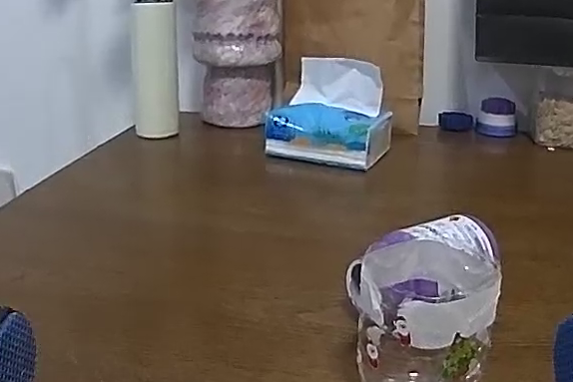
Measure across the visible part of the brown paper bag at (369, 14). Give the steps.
Physical size ≈ 20.6 cm
Endpoints: (282, 12), (423, 16)
Size in the image = √((423 − 282)² + (16 − 12)²) = 141 px
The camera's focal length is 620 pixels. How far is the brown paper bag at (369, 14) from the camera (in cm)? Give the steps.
Distance from the camera = focal length × physical size ÷ size in the image = 620 × 20.6 ÷ 141 = 90.6 cm
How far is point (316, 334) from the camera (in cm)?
39.0
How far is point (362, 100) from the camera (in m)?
0.76
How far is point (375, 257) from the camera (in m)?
0.31
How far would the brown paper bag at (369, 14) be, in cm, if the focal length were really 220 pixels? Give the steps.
Distance from the camera = focal length × physical size ÷ size in the image = 220 × 20.6 ÷ 141 = 32.1 cm
